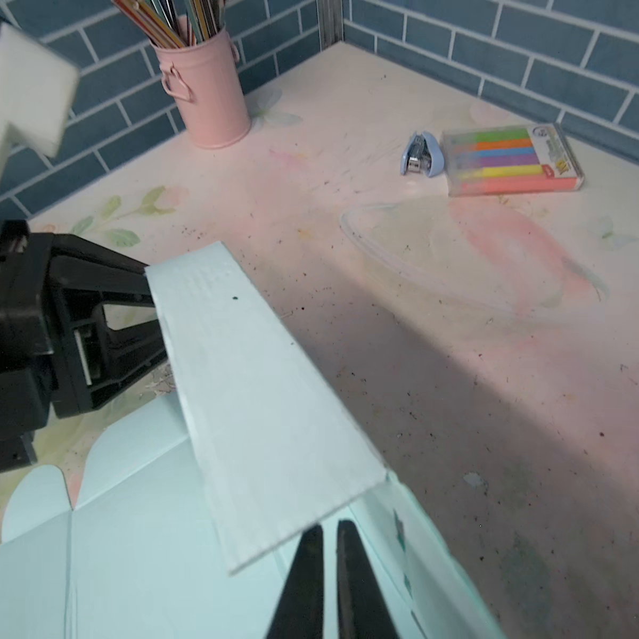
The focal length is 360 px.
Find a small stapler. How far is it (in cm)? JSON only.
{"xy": [423, 154], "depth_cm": 43.5}
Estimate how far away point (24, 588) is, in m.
0.216
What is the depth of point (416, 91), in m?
0.543
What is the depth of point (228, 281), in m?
0.153
